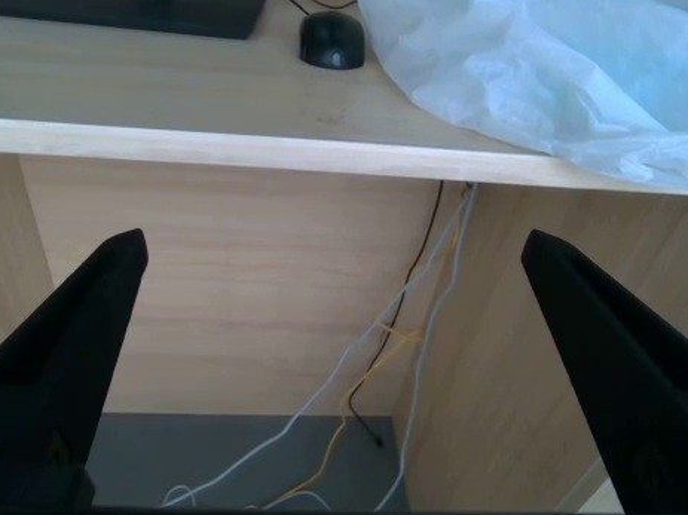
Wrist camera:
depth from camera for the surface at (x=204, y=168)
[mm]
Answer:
~753 millimeters
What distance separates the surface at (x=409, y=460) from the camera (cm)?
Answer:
~107.3 centimeters
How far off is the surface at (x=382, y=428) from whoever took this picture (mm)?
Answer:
~1152 millimeters
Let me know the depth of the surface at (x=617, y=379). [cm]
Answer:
~9.7 centimeters
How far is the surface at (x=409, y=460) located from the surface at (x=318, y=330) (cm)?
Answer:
~36.6 centimeters
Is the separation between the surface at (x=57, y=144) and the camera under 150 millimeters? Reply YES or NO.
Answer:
NO
